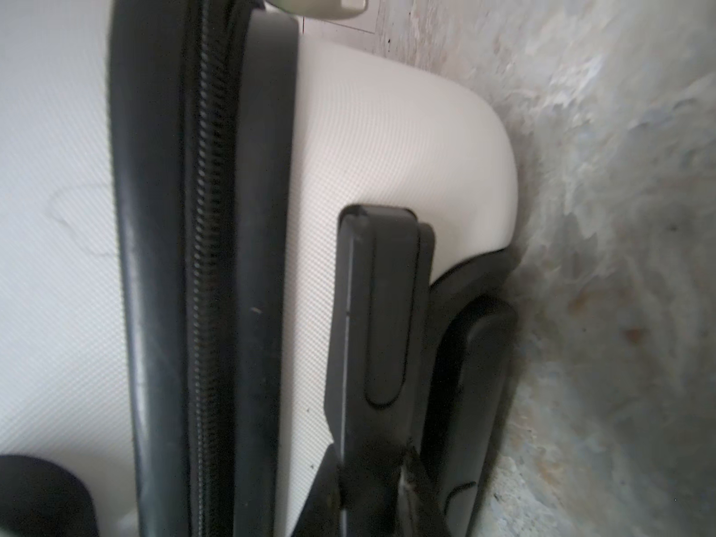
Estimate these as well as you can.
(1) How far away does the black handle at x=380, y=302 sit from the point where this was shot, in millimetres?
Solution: Close to 67 millimetres.
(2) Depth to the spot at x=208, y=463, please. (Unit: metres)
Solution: Looks like 0.076 metres.
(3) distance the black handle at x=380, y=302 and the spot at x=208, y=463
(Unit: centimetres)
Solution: ~6.0 centimetres
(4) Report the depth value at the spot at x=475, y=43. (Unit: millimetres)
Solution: I'd say 148 millimetres.
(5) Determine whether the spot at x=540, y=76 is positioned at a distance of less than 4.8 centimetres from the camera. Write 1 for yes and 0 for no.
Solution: 0
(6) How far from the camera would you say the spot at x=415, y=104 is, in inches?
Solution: Approximately 3.5 inches.
